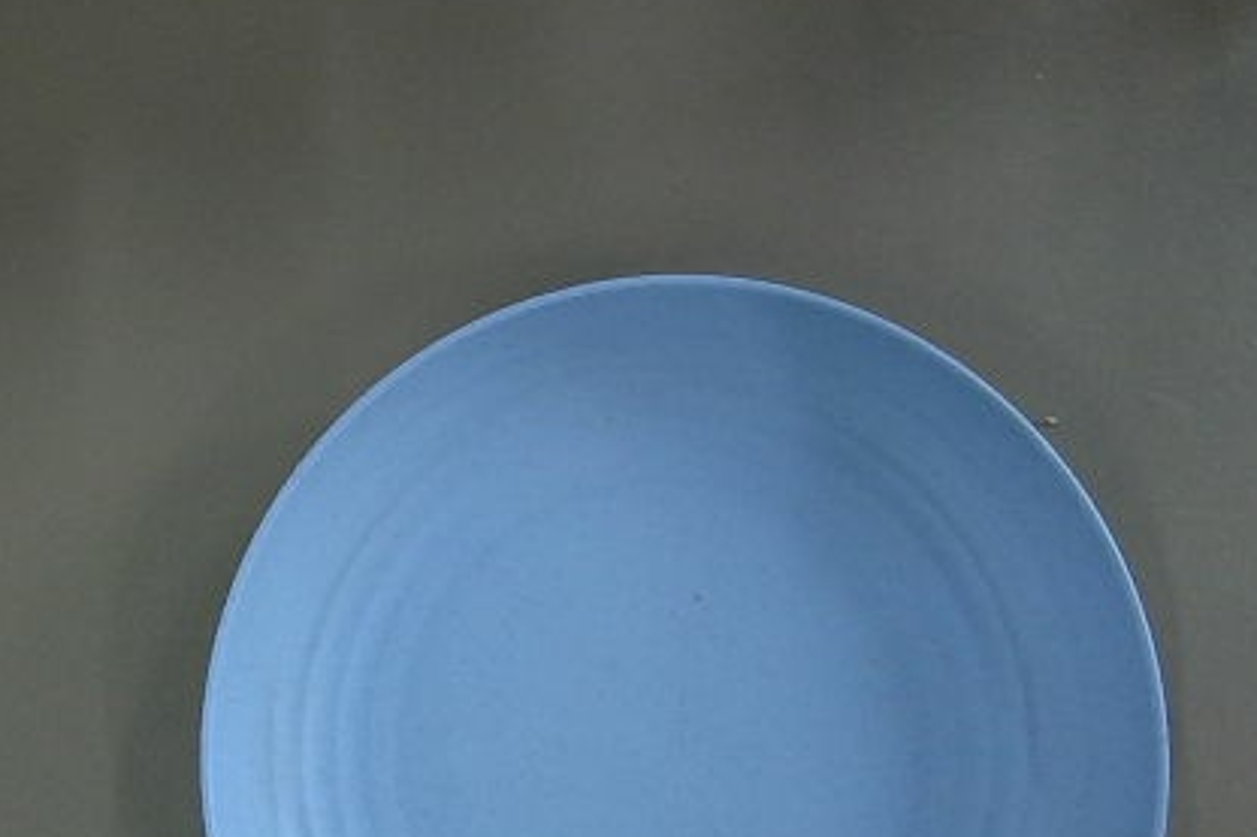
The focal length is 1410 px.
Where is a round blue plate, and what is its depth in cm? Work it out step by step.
Position in the image: (687, 729)
Endpoints: (203, 764), (1164, 764)
Size in pixels = 1164 - 203 = 961 px
Actual size ≈ 22.8 cm
Distance from the camera = focal length * actual size / size in pixels = 1410 * 22.8 / 961 = 33.5 cm
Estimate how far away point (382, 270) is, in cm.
36.0
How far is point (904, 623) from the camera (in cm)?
35.3
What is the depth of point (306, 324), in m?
0.358
